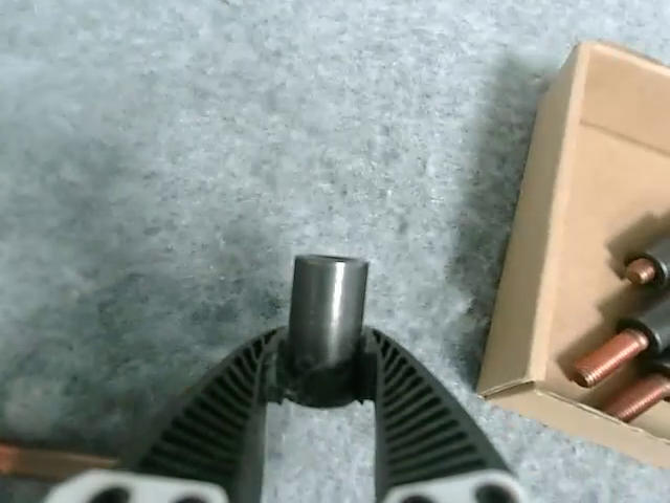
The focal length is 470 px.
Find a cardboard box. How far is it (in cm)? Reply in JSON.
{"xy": [594, 199], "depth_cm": 21.8}
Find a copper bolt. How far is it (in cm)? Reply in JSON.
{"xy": [626, 345], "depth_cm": 17.7}
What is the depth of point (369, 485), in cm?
15.8
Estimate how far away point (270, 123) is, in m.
0.208
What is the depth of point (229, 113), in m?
0.207
